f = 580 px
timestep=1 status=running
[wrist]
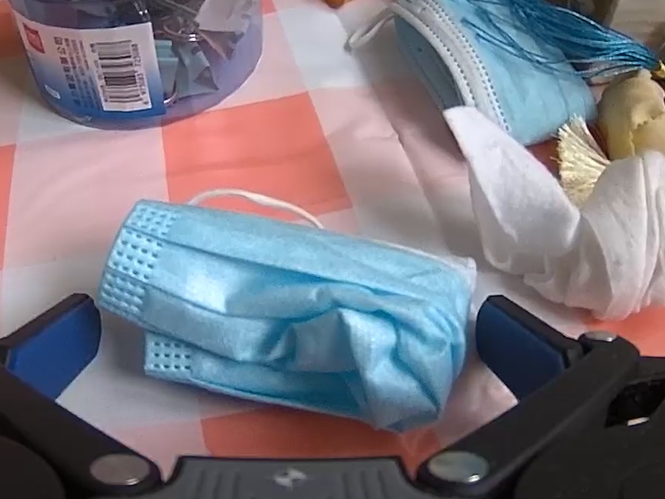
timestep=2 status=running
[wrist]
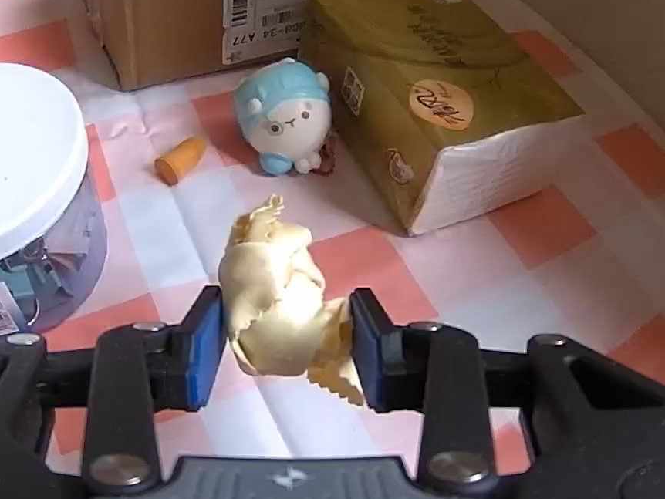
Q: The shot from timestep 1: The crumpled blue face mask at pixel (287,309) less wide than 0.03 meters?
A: no
